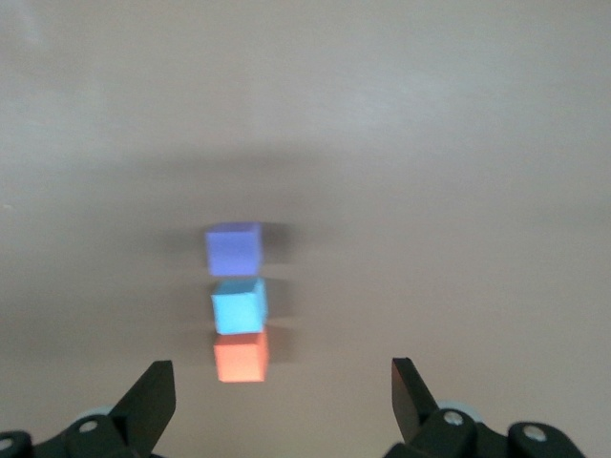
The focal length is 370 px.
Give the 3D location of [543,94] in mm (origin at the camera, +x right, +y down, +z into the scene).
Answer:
(307, -177, 476)

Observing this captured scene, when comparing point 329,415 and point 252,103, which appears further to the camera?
point 329,415

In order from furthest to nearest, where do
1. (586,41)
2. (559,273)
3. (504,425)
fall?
(504,425) → (559,273) → (586,41)

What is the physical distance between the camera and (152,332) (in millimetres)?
594

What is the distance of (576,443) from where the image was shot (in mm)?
614

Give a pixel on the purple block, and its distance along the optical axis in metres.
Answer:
[233, 247], 0.485 metres

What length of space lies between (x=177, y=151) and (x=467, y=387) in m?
0.581

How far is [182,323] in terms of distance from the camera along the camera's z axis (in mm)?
588

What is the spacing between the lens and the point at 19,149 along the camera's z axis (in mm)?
524

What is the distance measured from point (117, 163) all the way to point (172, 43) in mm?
182

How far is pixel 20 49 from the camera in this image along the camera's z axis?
0.490 meters

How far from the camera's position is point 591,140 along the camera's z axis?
0.488m

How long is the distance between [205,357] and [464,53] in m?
0.584

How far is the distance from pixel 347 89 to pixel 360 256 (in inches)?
9.19

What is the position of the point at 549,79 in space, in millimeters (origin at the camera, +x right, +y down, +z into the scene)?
(311, -195, 471)

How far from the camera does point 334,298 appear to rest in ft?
1.852

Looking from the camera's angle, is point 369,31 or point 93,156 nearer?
point 369,31

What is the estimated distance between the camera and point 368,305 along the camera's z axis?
565 mm
